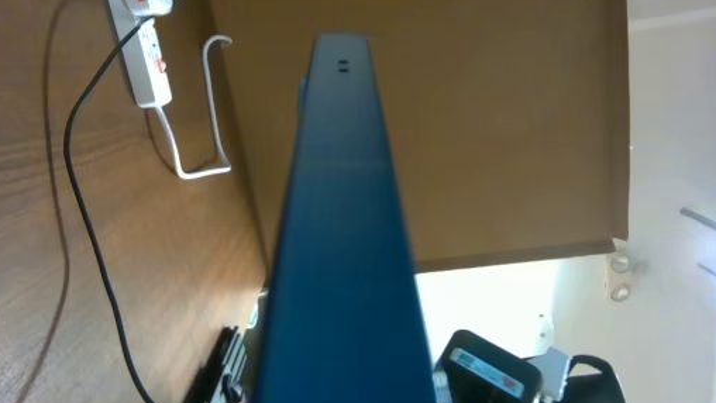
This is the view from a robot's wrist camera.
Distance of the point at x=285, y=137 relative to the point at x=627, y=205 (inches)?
about 29.8 in
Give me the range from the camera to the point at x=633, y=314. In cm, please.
about 305.9 cm
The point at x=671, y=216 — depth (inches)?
about 112.9 in
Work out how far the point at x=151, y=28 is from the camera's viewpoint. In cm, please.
about 54.4 cm
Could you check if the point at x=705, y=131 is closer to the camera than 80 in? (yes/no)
no
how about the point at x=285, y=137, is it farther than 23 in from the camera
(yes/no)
yes
